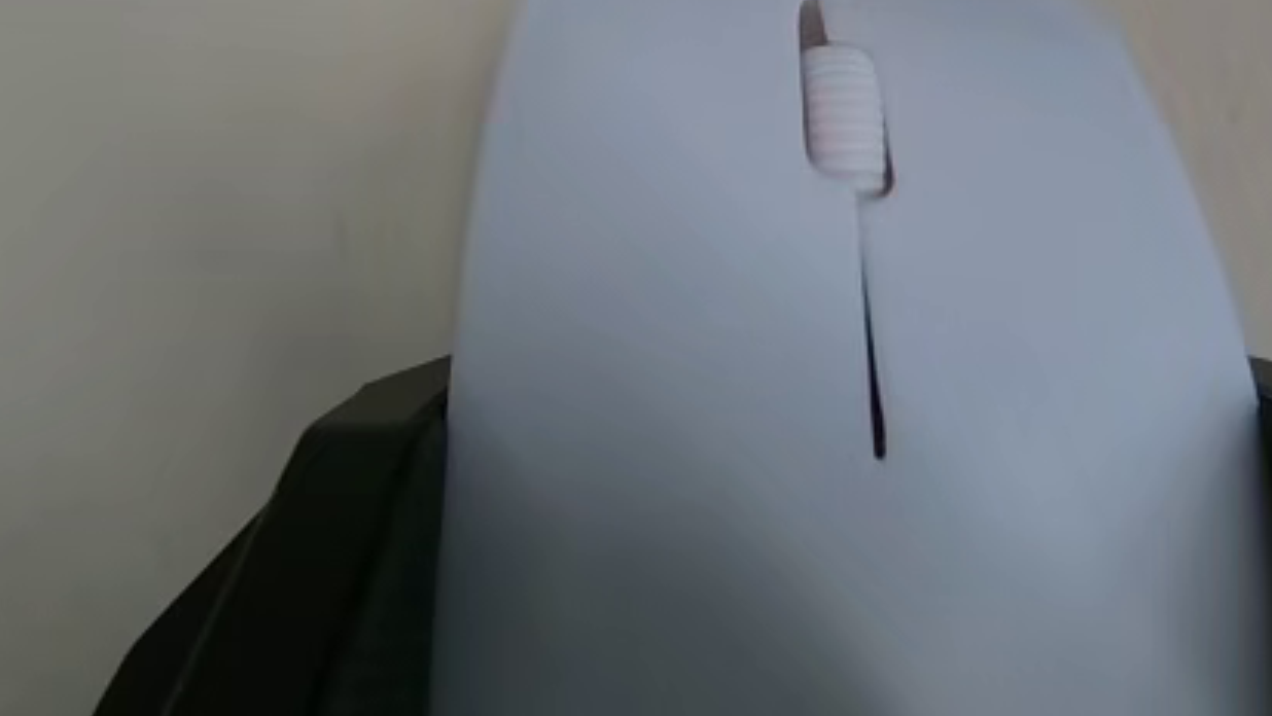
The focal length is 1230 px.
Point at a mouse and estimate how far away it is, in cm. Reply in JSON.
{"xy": [859, 655], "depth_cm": 7.1}
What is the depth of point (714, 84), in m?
0.09
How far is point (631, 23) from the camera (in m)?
0.10
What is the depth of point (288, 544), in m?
0.07
